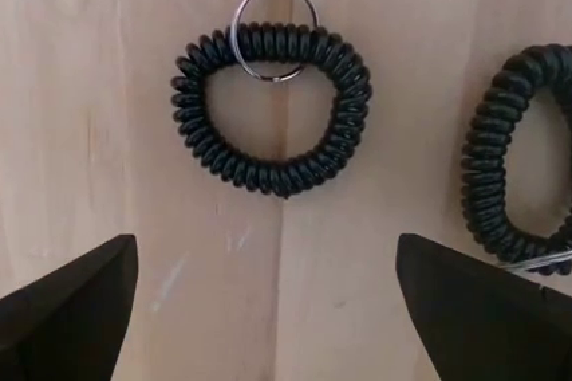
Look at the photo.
The black spring keychain located at [279, 43]: how wide? Measure in millimeters. Leave out the unit.
49
distance from camera to the black spring keychain located at [279, 43]? Measure in millimeters. Leave out the unit.
110
